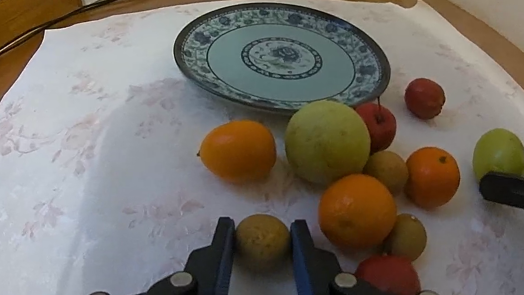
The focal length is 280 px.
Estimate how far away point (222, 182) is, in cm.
14.7
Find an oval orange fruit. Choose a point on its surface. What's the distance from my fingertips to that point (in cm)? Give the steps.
Where the fingertips would meet: pixel (259, 226), depth ~ 13.1 cm
Oval orange fruit: pixel (239, 151), depth ~ 12.9 cm
Ahead = object depth - fingertip depth = 12.9 - 13.1 = -0.2 cm
Right of the fingertips ~ -0.9 cm
Down from the fingertips ~ -3.6 cm
Straight-line distance = sqrt(ahead**2 + right**2 + down**2) = sqrt((-0.2)**2 + (-0.9)**2 + (-3.6)**2) = 3.7 cm
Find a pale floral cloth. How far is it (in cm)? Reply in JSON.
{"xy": [88, 190], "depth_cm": 13.7}
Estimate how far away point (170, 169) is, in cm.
15.0
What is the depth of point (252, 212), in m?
0.137
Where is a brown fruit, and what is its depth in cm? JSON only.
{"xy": [385, 165], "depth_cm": 13.5}
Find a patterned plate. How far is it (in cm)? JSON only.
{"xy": [274, 57], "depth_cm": 22.0}
